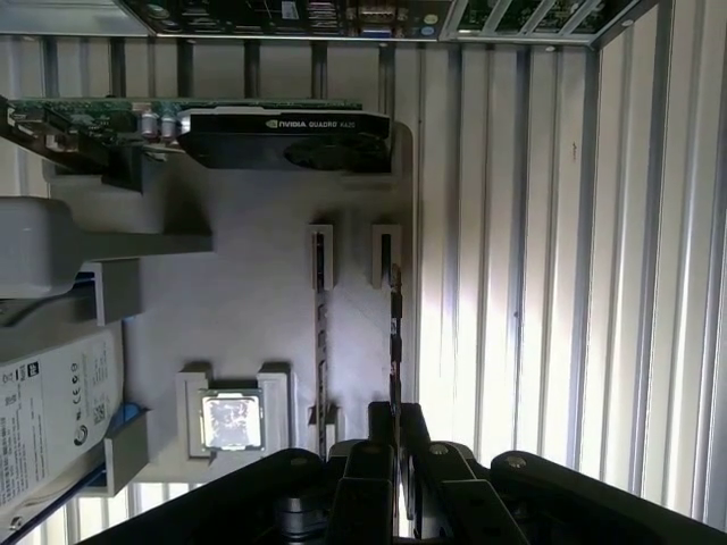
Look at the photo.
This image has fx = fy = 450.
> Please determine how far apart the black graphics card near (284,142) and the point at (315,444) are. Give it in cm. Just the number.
16.8
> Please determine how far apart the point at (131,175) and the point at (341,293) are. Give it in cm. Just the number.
13.5
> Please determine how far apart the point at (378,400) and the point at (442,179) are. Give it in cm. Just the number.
13.6
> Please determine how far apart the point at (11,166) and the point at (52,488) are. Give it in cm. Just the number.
18.5
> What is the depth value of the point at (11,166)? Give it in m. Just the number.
0.263
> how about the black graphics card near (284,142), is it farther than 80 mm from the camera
Yes
